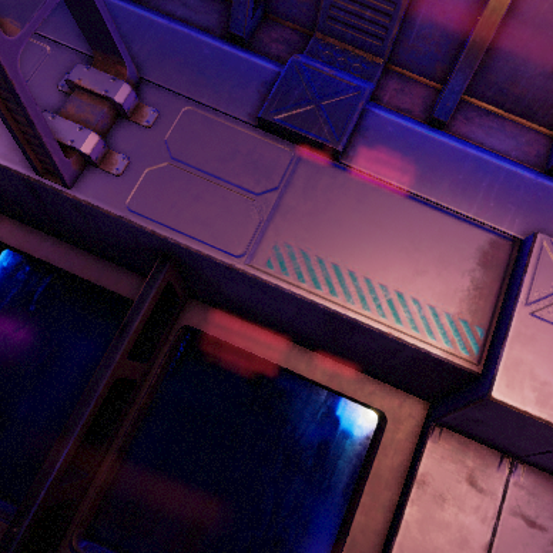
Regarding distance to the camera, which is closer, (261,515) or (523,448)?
(523,448)

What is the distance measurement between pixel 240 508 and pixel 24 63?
2.43m

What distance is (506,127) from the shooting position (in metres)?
2.31

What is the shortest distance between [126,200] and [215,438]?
4.37ft

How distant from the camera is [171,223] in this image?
6.75ft

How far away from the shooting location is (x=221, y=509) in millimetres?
2475

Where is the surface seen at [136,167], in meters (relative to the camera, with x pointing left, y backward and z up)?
(0.62, -2.12, 0.50)

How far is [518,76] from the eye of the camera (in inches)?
84.3

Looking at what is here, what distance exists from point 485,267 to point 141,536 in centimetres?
214

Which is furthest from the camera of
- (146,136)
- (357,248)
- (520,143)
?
(520,143)

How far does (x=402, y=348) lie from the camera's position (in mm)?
1984

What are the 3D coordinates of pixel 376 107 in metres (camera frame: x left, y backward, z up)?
(-0.52, -2.21, 0.86)

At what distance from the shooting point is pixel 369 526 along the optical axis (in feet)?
7.47

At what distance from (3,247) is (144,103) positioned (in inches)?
48.3

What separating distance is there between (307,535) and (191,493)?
63 centimetres

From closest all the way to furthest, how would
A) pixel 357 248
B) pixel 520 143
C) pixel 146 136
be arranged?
pixel 357 248, pixel 146 136, pixel 520 143

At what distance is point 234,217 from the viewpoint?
2.06 metres

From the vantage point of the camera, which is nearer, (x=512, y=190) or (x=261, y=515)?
(x=512, y=190)

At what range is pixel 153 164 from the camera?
212 cm

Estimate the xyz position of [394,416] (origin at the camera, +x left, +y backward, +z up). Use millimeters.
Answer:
(-624, -2377, -723)

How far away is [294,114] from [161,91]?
0.66 metres

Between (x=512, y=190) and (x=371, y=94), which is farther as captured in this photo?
(x=371, y=94)

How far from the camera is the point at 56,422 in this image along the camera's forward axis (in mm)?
2584
